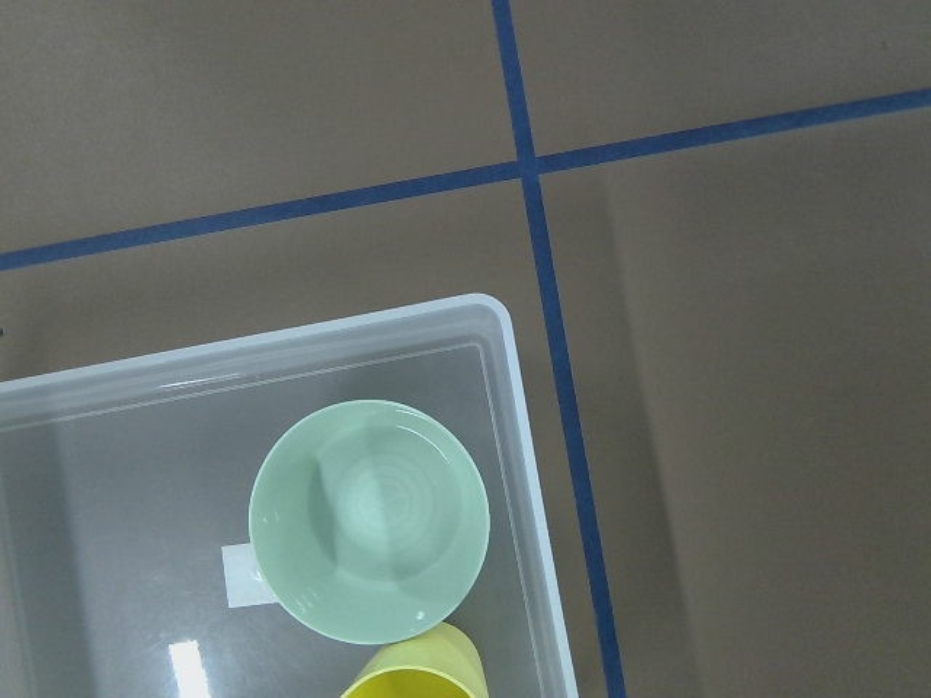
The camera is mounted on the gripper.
**Question:** Determine whether the bowl is narrower than 20 centimetres.
**Answer:** Yep.

